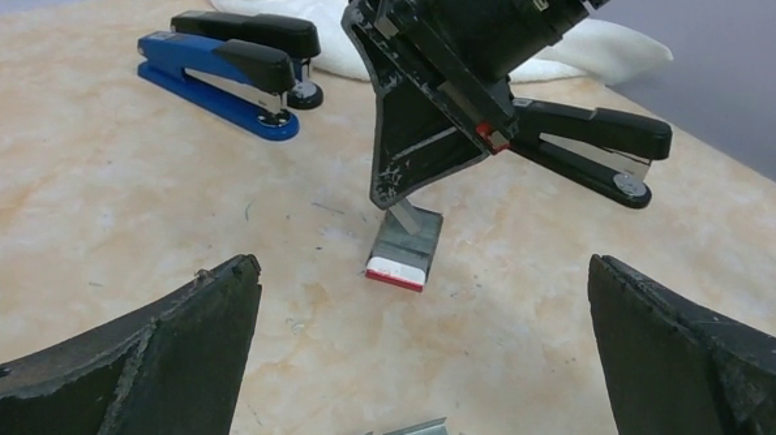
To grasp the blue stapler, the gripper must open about 0.09 metres.
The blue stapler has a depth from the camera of 0.43 metres.
